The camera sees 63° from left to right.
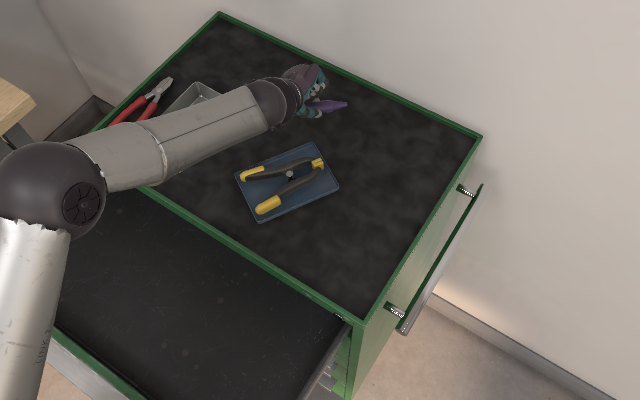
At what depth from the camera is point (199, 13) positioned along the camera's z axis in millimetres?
1295

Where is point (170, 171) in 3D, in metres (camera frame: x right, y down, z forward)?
(-0.169, -0.032, 0.589)

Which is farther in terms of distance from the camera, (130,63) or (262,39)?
(130,63)

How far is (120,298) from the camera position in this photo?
3.324ft

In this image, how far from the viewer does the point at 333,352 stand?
92.8cm

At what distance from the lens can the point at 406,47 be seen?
3.213ft

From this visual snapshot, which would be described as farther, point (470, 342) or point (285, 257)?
point (470, 342)

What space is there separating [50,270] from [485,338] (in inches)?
63.23

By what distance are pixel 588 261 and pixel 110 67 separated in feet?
5.493

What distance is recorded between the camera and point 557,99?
0.872 meters

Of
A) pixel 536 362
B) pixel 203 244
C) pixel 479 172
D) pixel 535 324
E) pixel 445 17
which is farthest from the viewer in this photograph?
pixel 536 362

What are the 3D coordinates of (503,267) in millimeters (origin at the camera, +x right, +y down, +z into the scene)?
(490, 180, 1389)

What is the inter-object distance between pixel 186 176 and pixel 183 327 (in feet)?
0.947

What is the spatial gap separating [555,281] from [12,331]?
1203 mm

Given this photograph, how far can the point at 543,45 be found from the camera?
2.654 feet

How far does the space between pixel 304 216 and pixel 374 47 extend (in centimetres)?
36.4

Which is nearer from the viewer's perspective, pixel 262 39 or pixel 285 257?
pixel 285 257

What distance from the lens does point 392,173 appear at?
3.319ft

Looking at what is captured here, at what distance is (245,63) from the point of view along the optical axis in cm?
116.1

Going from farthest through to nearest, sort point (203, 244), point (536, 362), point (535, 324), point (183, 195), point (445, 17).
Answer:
point (536, 362) > point (535, 324) > point (203, 244) > point (183, 195) > point (445, 17)

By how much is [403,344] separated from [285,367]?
0.947m

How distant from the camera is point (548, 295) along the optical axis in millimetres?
1367

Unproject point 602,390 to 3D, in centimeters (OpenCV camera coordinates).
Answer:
(87.5, 59.0, 161.3)
